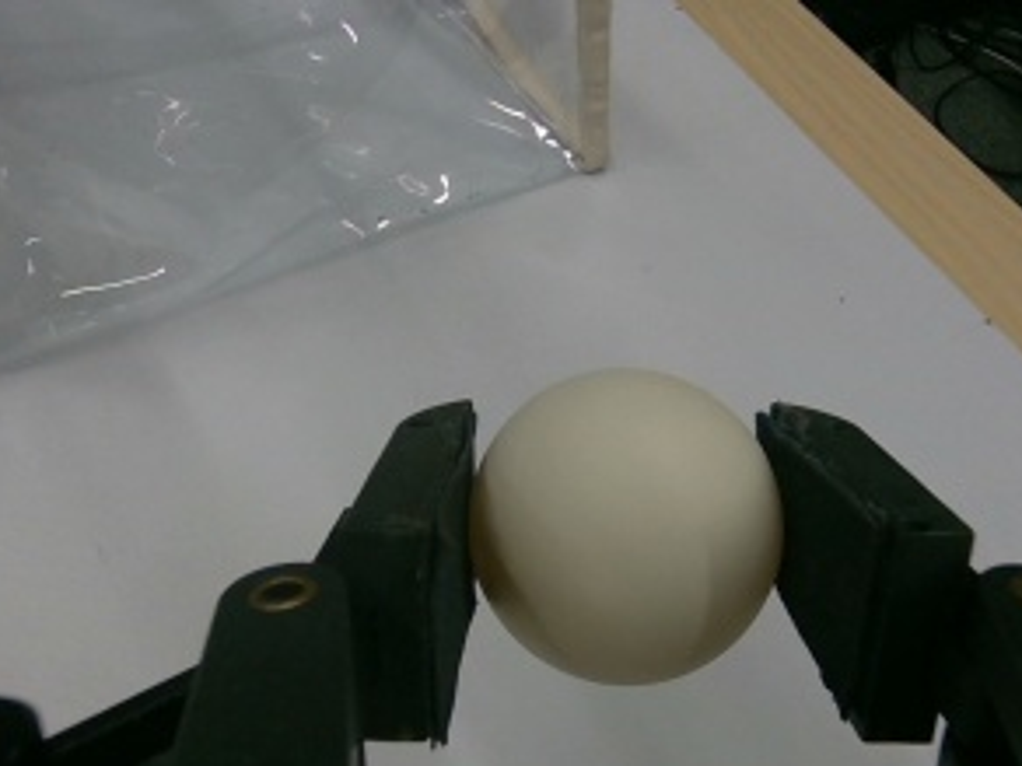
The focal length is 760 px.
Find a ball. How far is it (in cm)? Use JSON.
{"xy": [624, 487], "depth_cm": 7.9}
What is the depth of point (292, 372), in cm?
22.5
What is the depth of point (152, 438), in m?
0.21
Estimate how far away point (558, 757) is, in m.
0.19
